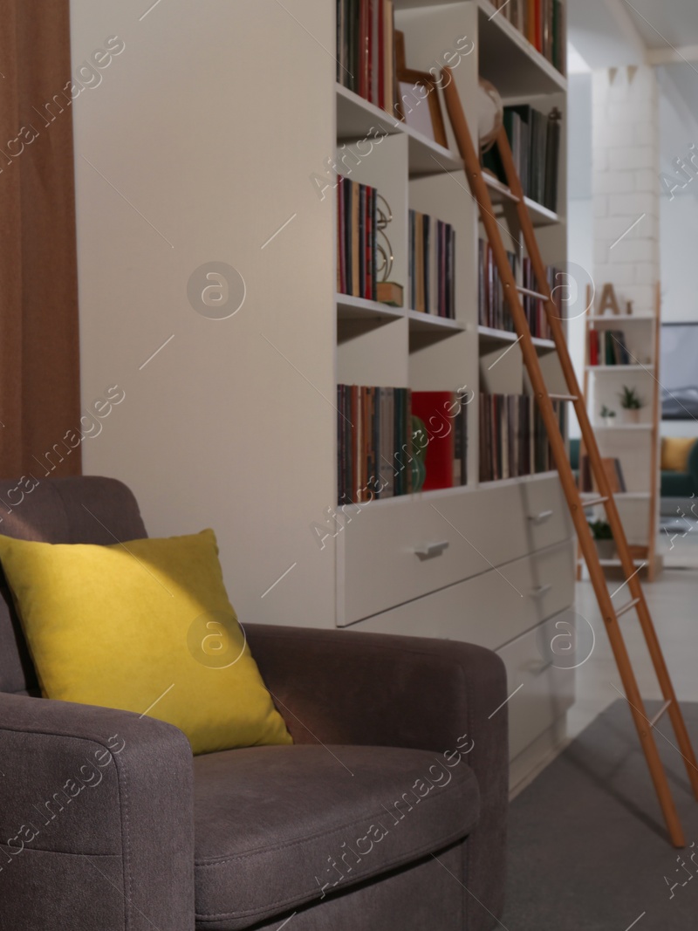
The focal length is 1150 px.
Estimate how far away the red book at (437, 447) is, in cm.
273.8
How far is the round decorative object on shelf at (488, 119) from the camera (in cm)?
301.4
